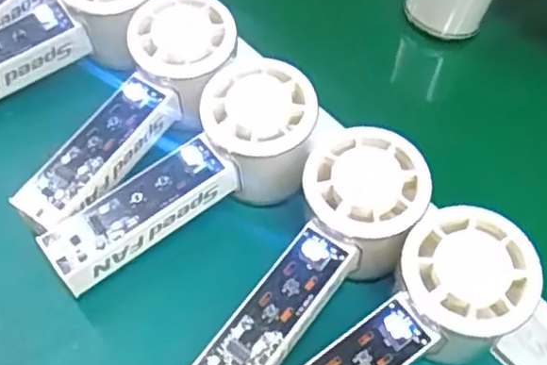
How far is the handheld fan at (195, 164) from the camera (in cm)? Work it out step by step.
Edges: (56, 274), (310, 85)
Actual span: about 16.0 cm
Span in the image = sqrt((310 - 56)^2 + (274 - 85)^2) = 317 px
Focal length: about 680 px
Distance from the camera = focal length * actual span / span in the image = 680 * 16.0 / 317 = 34.3 cm
